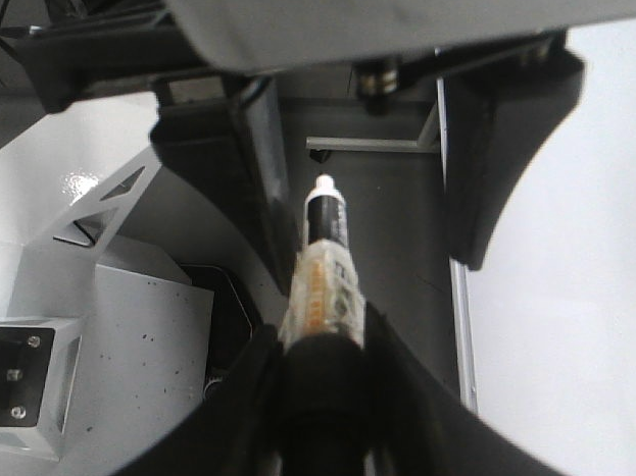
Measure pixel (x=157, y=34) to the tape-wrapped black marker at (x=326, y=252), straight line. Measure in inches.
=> Around 2.7 inches
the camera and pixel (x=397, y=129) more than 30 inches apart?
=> Yep
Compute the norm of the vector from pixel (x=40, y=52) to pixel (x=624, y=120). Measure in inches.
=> Around 17.3 inches
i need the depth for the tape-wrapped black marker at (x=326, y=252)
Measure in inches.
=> Around 5.5 inches
